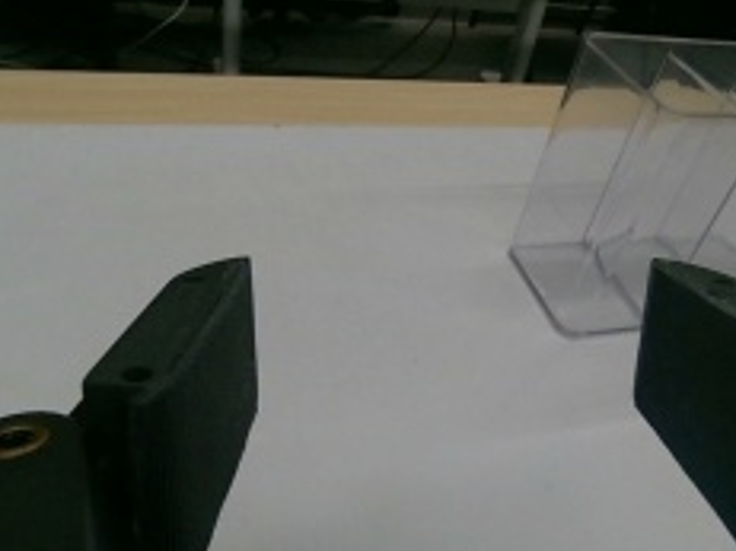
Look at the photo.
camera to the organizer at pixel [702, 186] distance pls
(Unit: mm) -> 275 mm.
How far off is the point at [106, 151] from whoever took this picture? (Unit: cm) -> 33.1 cm.
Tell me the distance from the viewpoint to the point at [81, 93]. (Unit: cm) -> 41.2 cm.
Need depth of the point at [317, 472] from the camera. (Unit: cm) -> 21.4 cm.
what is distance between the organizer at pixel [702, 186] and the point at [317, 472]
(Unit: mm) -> 190 mm.
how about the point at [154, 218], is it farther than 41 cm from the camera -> No.
